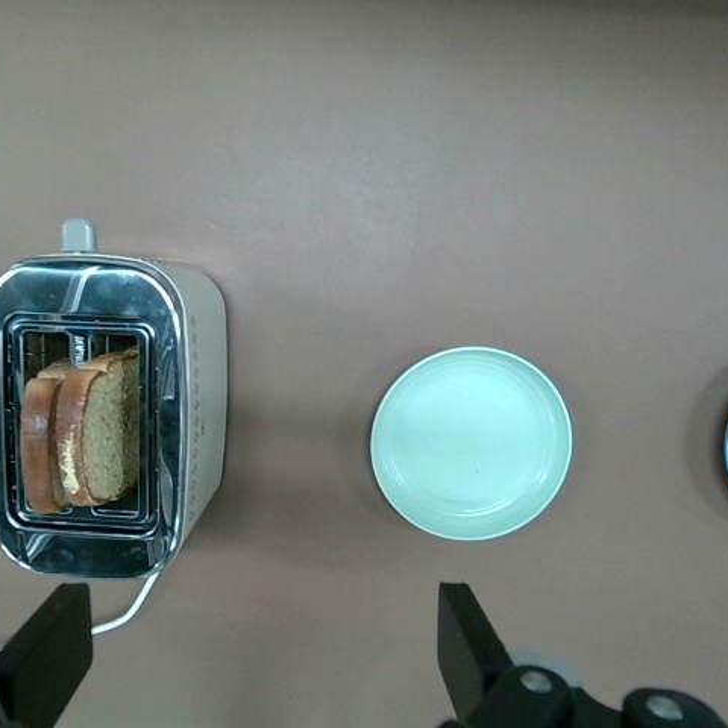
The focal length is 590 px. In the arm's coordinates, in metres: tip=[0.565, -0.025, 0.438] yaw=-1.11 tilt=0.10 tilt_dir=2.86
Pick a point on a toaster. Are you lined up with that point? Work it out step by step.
Toaster: at (200, 408)
Where the gripper would land: (323, 360)
Error right in the image ≈ -0.096 m
Error up in the image ≈ -0.020 m
Image right, in the arm's axes = (cos(yaw), sin(yaw)) = (cos(-1.11), sin(-1.11)) = (0.445, -0.896)
Image up, in the arm's axes = (-sin(yaw), cos(yaw)) = (0.896, 0.445)
Move = error right × image right + error up × image up = -0.096 × (0.445, -0.896) + (-0.020) × (0.896, 0.445) = (-0.061, 0.077) m
New position = tip + move = (0.565, -0.025) + (-0.061, 0.077) = (0.504, 0.052) m
Length of the move = √((-0.061)² + 0.077²) = 0.098 m
Lined up (within 0.02 m)? 0.098 ≥ 0.02, so no
